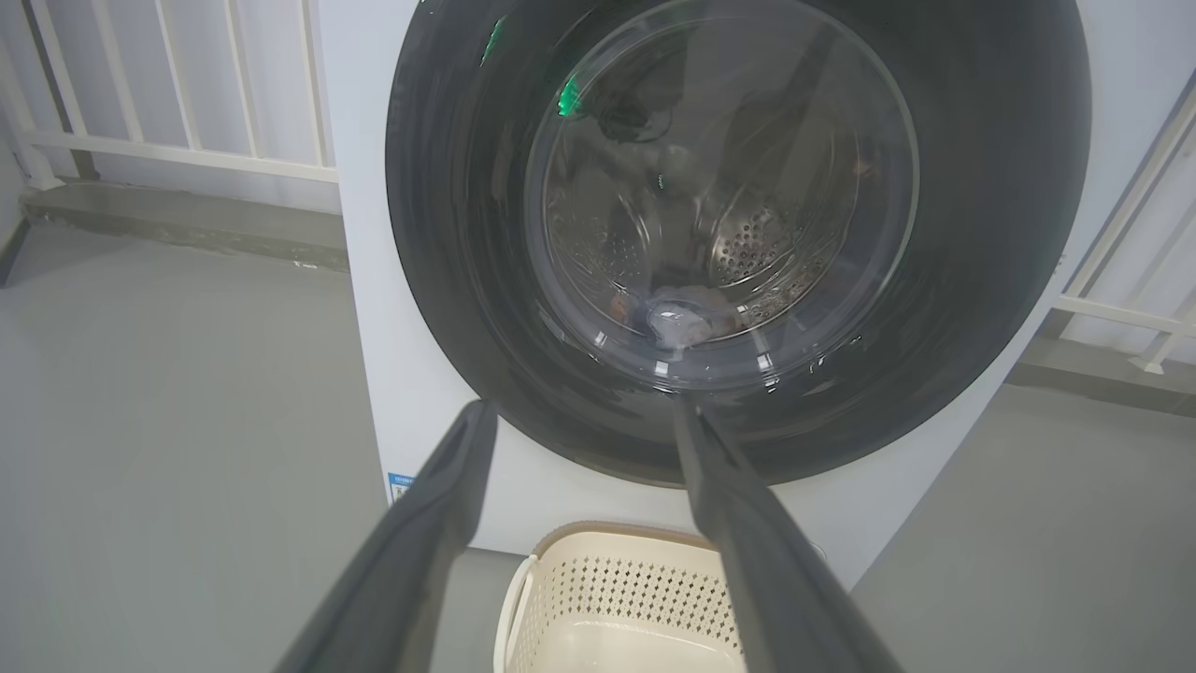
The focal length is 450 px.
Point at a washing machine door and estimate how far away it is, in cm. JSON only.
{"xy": [466, 234], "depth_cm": 38.3}
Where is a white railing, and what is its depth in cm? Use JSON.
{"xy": [188, 111], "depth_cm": 101.5}
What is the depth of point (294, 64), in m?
0.95
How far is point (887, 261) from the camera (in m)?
0.36
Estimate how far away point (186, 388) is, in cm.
75.5
